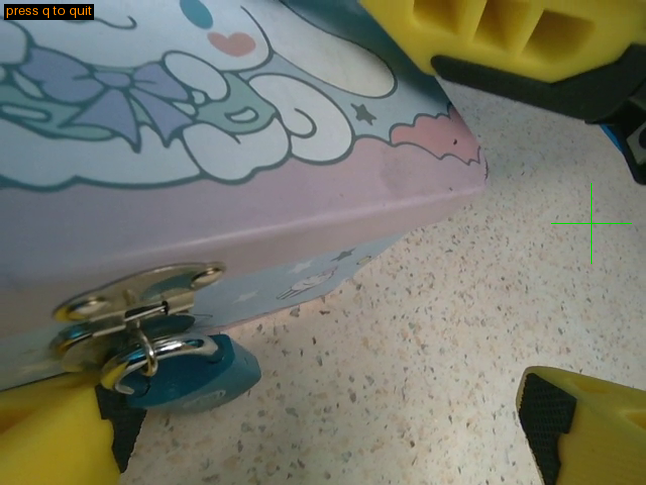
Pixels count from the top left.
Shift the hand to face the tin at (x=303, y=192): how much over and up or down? 0.4cm left, then 5.1cm up.
